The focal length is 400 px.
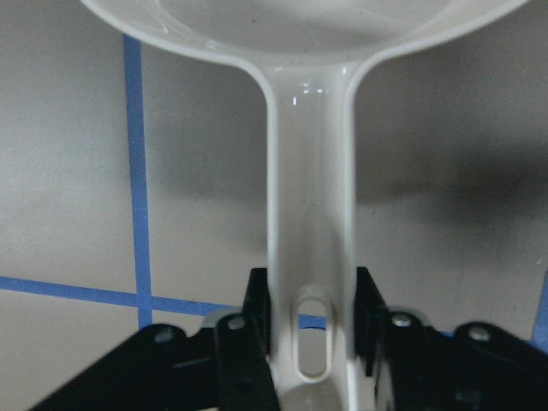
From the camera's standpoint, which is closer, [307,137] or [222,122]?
[307,137]

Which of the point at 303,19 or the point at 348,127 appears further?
the point at 303,19

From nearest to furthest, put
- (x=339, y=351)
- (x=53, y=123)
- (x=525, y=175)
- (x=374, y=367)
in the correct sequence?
(x=374, y=367) → (x=339, y=351) → (x=525, y=175) → (x=53, y=123)

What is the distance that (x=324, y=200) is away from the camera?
14.9 centimetres

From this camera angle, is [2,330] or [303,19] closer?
[303,19]

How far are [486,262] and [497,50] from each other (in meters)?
0.11

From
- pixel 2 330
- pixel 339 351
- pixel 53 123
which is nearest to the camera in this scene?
pixel 339 351

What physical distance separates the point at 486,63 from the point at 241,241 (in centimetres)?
15.8

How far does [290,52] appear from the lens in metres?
0.20

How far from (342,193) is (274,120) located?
0.123 feet

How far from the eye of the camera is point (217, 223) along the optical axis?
23.2 centimetres

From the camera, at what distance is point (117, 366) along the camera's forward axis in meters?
0.08

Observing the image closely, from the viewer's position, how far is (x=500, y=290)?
0.22m

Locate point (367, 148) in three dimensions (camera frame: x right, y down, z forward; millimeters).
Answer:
(46, -29, 212)

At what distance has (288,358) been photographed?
0.14 m

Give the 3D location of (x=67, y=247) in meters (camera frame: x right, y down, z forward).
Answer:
(-0.132, 0.028, 0.248)

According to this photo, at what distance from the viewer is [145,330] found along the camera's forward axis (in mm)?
97

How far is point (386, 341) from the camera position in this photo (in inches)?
3.81

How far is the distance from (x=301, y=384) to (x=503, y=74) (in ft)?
0.56

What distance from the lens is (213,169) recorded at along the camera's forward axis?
22.4cm

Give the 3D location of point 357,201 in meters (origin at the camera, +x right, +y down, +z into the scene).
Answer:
(0.042, -0.001, 0.219)

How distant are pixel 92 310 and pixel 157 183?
0.323ft
